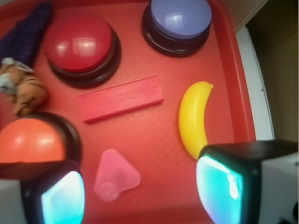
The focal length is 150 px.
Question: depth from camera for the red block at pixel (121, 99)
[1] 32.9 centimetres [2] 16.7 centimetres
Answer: 2

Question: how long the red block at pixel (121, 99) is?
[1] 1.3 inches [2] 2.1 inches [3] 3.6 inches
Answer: 3

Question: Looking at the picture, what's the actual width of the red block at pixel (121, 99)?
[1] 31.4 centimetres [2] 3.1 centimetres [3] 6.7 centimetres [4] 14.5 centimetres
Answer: 2

